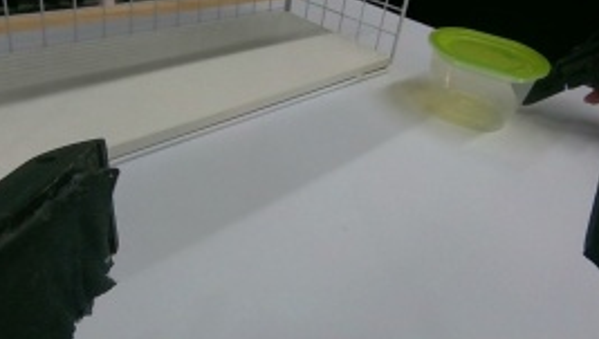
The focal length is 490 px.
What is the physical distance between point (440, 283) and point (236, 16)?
1.245ft

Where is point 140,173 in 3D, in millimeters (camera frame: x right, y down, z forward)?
(-97, 3, 299)

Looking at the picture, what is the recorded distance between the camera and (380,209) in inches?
12.10

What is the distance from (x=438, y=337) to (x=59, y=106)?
269 millimetres

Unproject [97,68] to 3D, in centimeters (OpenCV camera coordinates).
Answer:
(-15.5, -7.8, 37.2)

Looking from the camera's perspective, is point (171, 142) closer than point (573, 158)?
Yes

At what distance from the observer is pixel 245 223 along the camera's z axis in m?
0.277

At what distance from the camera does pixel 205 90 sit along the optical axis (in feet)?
1.224

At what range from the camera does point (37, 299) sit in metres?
0.067

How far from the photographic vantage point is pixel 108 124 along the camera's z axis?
1.023ft

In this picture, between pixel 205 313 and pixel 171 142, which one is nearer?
pixel 205 313

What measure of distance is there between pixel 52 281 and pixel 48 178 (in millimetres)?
15

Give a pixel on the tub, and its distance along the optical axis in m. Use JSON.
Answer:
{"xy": [485, 77], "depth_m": 0.423}

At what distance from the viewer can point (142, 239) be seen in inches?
10.03

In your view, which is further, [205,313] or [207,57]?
[207,57]

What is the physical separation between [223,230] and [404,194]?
0.126 metres

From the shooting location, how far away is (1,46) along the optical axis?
404 millimetres

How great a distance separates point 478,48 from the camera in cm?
44.4
